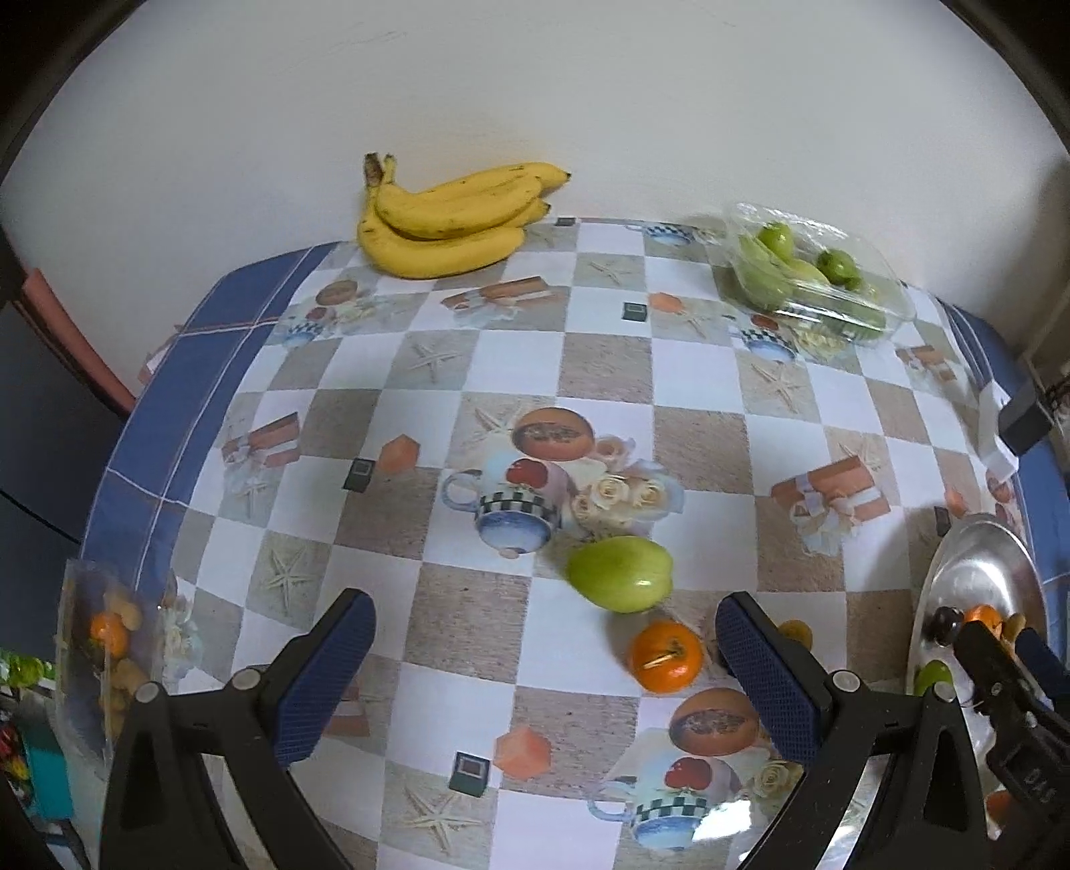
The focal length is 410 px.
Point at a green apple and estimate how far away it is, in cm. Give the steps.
Location: (622, 575)
Endpoints: (566, 574), (671, 574)
Size in the image = 671 − 566 = 105 px
Physical size ≈ 5.1 cm
Distance from the camera = focal length × physical size ÷ size in the image = 410 × 5.1 ÷ 105 = 19.9 cm
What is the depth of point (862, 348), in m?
0.279
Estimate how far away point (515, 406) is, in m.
0.273
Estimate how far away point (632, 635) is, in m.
0.203
